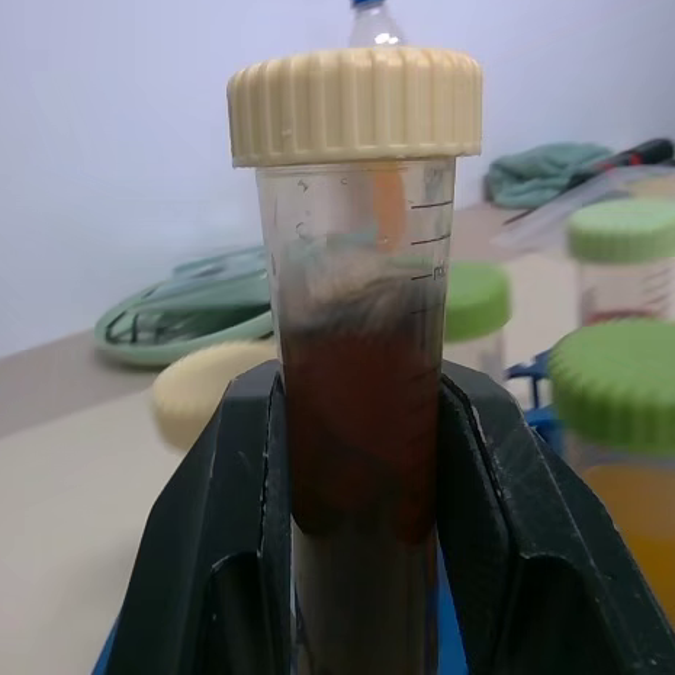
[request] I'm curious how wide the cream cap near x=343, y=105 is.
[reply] 1.2 centimeters
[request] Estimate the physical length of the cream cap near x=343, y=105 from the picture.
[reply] 3.1 centimeters
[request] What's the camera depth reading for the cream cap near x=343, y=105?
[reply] 6.3 centimeters
